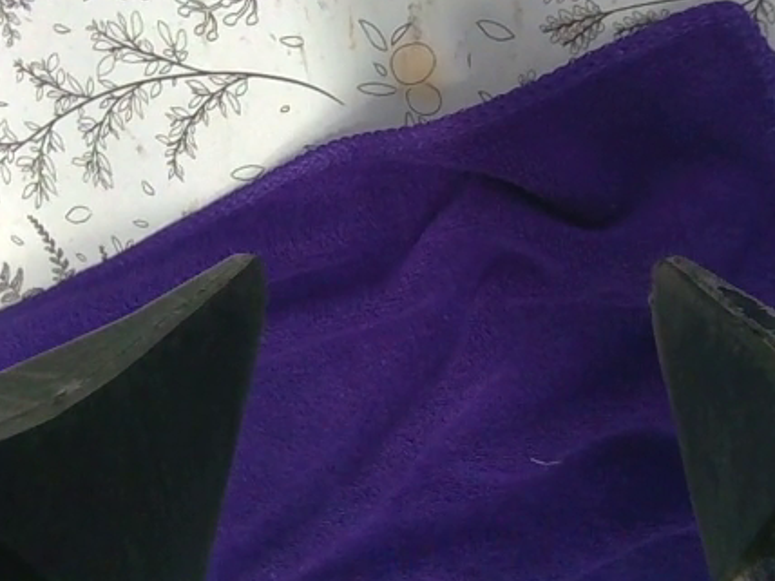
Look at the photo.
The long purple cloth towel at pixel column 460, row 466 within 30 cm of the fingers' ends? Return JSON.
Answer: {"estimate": true}
